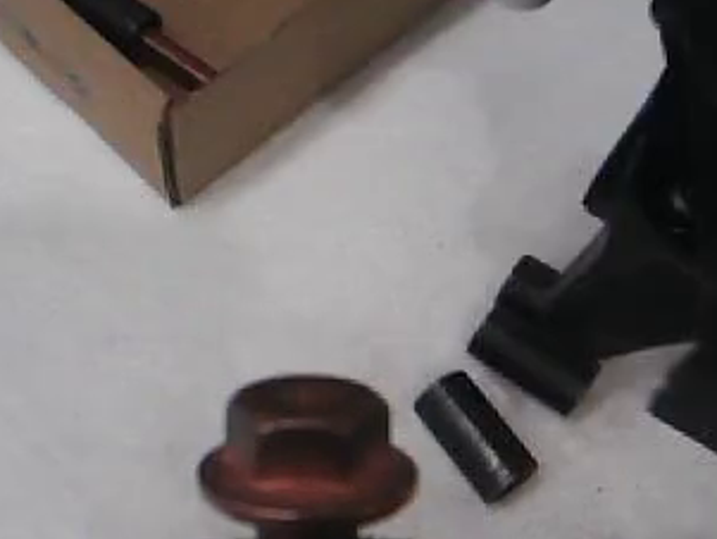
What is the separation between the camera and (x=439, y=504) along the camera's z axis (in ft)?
1.020

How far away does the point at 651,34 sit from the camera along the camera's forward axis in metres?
0.380

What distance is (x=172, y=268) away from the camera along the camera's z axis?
0.335 metres

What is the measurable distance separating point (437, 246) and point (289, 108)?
6.0 centimetres

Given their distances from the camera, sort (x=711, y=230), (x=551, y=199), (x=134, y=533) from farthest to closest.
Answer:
(x=551, y=199)
(x=134, y=533)
(x=711, y=230)

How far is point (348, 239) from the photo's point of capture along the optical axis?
343 millimetres

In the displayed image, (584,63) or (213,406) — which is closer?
(213,406)

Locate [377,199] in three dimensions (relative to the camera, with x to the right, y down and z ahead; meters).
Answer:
(0.006, -0.021, 0.349)

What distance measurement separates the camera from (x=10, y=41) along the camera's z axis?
1.167ft

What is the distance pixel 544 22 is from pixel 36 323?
0.184 metres

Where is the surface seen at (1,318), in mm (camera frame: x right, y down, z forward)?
(-100, 14, 325)

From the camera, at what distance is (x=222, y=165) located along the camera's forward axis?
0.345 m

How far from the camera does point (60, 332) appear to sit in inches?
12.75

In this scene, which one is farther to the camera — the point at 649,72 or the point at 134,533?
the point at 649,72

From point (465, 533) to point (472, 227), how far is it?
90 mm

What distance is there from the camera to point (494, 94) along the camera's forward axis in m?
0.368

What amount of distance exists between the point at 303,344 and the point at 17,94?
0.391ft

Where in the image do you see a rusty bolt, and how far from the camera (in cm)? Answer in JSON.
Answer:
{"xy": [306, 459], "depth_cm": 9.8}

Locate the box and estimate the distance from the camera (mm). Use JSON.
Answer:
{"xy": [248, 113], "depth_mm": 333}
